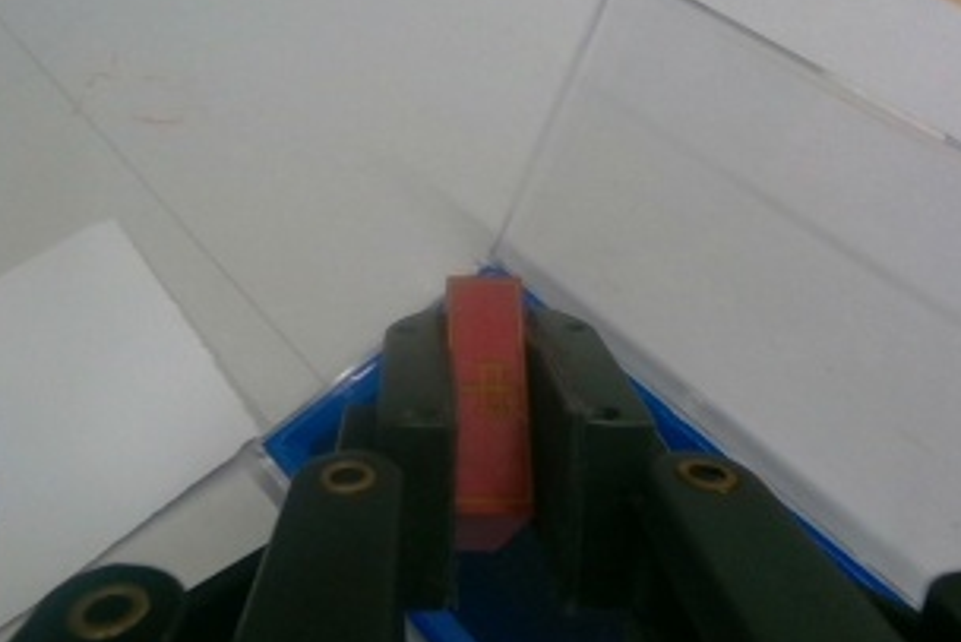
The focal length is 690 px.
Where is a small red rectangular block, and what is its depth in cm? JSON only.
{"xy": [485, 311], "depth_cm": 10.1}
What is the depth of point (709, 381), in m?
0.20
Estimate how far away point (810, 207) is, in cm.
22.8
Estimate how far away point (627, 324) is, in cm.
20.6
